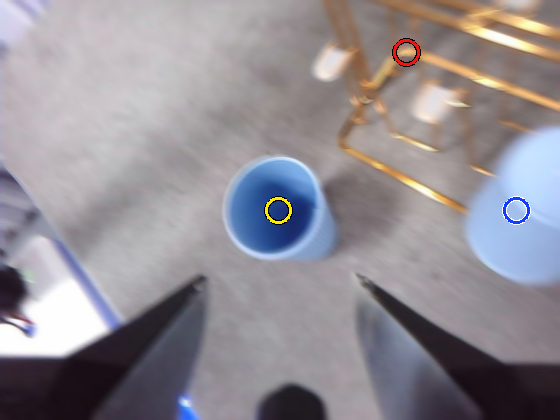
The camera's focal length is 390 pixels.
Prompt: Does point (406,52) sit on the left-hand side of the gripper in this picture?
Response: no

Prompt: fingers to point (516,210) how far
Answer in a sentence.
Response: Measured from the fingertips, point (516,210) is 16.1 cm away.

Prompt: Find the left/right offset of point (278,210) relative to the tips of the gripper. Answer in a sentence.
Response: The left/right gap between the gripper fingers and point (278,210) measures 0.9 cm to the left.

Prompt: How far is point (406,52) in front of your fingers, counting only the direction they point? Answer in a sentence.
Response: For the fingertips to be even with point (406,52), the arm must advance 34.8 cm.

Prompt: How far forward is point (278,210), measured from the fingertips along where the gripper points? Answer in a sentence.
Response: Counting only the direction the gripper points, point (278,210) is ahead of the jaw tips by 25.4 cm.

